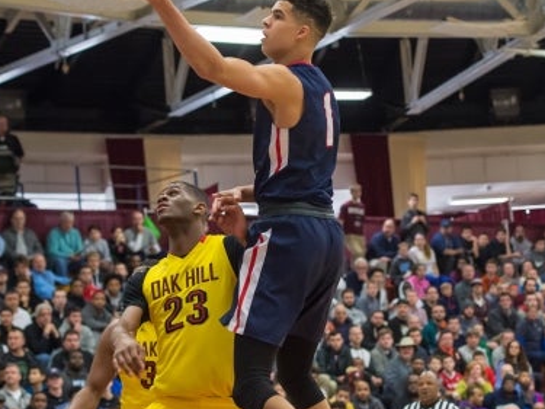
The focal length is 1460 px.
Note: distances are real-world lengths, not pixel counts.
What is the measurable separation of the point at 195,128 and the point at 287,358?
25896mm

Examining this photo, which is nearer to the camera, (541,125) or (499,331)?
(499,331)

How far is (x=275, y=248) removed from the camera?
20.6ft

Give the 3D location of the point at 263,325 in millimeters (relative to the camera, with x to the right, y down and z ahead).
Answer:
(-37, 514, 6220)

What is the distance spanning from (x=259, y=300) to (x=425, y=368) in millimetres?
13394

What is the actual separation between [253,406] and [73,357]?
37.9 feet

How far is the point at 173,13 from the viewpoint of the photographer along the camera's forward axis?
18.9 feet

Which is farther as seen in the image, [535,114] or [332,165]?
[535,114]

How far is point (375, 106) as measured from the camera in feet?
108

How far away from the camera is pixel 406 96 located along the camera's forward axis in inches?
1247

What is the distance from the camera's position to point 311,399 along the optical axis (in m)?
6.76

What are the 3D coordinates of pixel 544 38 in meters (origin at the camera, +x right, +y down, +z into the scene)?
(5.31, -3.24, 28.74)

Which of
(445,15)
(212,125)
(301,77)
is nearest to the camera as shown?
(301,77)

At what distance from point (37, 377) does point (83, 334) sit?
1.94 metres

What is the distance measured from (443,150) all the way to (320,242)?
28468 mm

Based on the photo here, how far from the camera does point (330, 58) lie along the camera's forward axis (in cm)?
3151

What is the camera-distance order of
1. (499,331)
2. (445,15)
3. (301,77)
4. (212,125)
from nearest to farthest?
(301,77) → (499,331) → (445,15) → (212,125)

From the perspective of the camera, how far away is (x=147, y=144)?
104 ft

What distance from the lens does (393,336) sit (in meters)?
21.3

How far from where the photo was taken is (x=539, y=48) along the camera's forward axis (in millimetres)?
31113

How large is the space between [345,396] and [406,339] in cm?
252

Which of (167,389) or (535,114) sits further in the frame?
(535,114)

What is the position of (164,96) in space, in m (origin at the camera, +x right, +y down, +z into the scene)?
(-2.32, -2.32, 31.41)
